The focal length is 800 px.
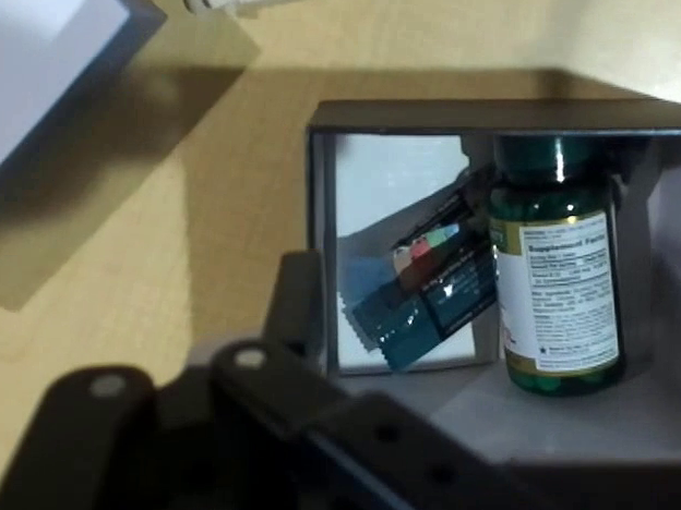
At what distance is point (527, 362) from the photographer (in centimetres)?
32.9

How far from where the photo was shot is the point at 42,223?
36.1 cm

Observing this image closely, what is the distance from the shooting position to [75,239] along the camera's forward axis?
363 mm

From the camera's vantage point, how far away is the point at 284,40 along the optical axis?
1.107 ft

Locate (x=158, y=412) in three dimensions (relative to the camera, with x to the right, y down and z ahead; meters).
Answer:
(-0.025, 0.022, 0.114)

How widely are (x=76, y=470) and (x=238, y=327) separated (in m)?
0.280

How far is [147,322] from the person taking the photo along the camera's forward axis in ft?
1.227

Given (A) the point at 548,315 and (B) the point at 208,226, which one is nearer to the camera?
(A) the point at 548,315

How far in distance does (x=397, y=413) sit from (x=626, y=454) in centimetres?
21.7

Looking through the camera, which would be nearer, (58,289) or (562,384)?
(562,384)

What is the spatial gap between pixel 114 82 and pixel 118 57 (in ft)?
0.093

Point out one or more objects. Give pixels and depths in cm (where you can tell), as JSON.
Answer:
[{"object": "black box", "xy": [563, 114]}, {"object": "small dark green bottle", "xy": [563, 280], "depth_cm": 31.2}]

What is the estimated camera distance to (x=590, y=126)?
23.9 centimetres

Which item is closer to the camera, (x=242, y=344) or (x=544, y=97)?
(x=242, y=344)

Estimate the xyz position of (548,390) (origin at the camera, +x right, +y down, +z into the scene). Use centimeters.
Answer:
(8.6, 5.6, 32.8)

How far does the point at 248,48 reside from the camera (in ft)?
1.111

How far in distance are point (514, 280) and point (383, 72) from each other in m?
0.105

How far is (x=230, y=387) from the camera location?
0.111 m
